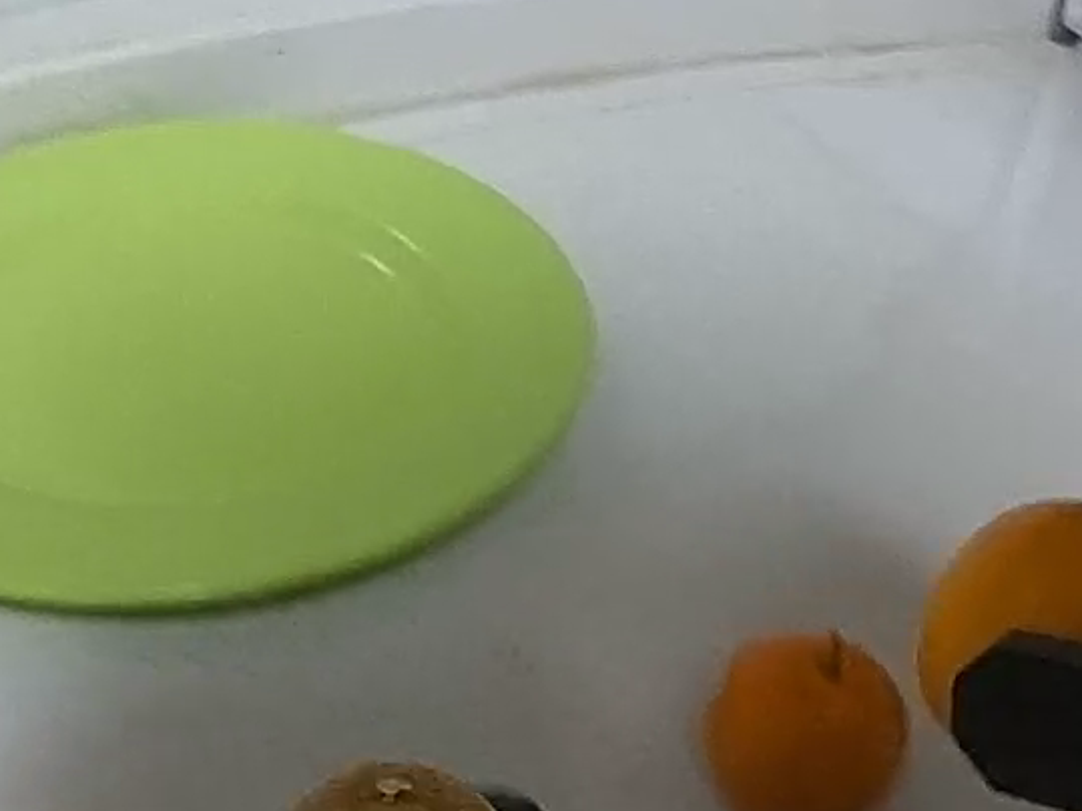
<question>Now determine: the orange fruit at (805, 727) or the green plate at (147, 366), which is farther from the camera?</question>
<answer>the green plate</answer>
